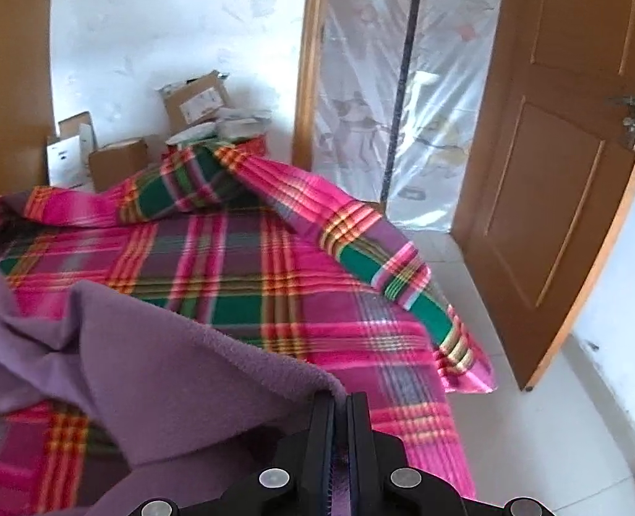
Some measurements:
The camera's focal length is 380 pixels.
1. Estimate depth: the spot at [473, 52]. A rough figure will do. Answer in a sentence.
The camera depth at the spot at [473, 52] is 145 centimeters.
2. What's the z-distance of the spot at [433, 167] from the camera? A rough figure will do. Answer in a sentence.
Looking through the camera, the spot at [433, 167] is about 175 centimeters away.
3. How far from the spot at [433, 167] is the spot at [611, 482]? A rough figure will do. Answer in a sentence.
As the crow flies, the spot at [611, 482] to the spot at [433, 167] is 153 centimeters.
